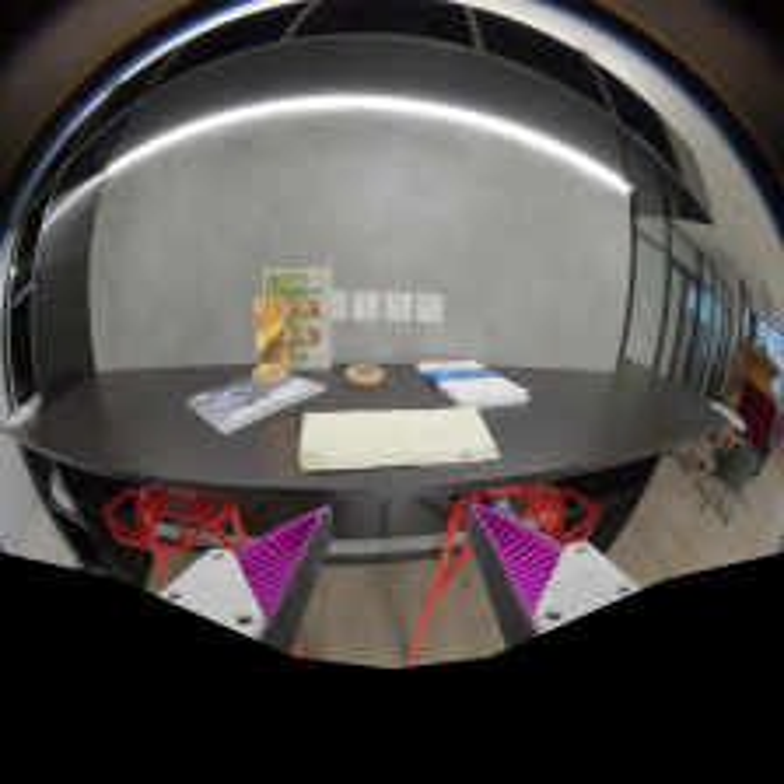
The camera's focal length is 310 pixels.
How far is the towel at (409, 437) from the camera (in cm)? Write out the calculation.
Physical span ≈ 34.5 cm
Opposite edges: (301, 443), (486, 434)
Apparent span = √((486 - 301)² + (443 - 434)²) = 185 px
Depth = focal length · physical span / apparent span = 310 · 34.5 / 185 = 57.8 cm
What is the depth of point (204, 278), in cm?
81.5
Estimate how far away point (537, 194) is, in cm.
85.2
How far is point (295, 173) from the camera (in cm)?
74.1
